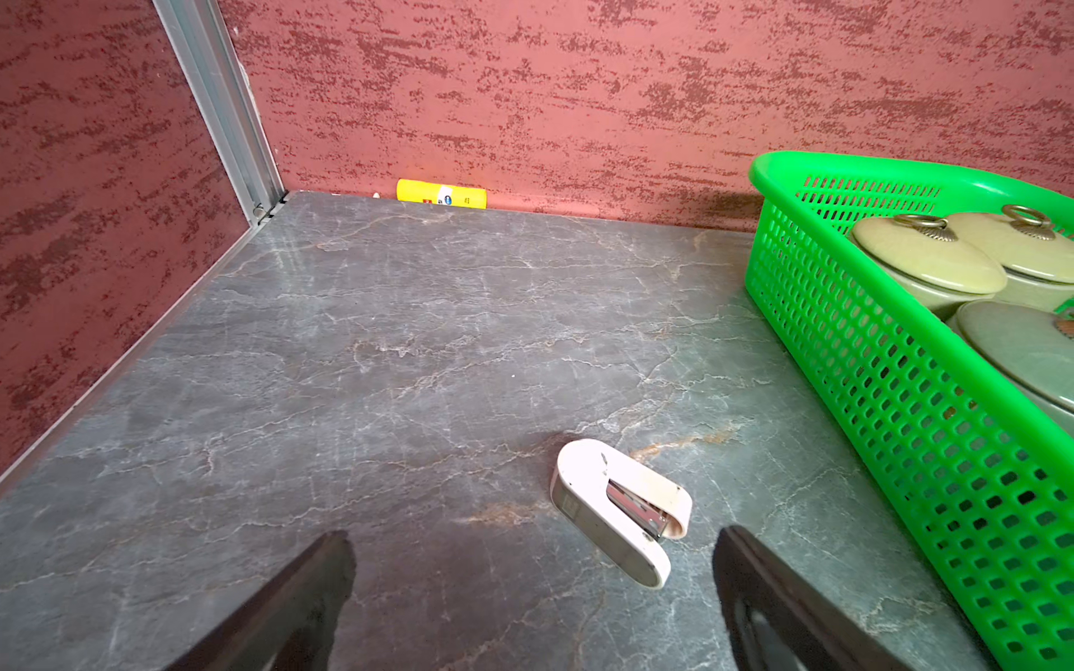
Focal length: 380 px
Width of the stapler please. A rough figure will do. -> 56 millimeters.
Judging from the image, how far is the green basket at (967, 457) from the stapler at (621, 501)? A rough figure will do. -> 152 millimeters.
